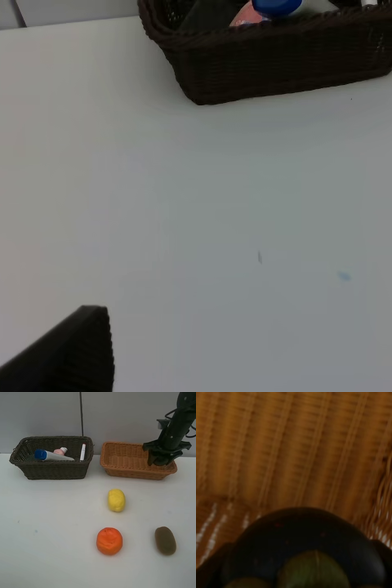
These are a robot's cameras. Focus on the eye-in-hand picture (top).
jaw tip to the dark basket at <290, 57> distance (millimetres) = 425
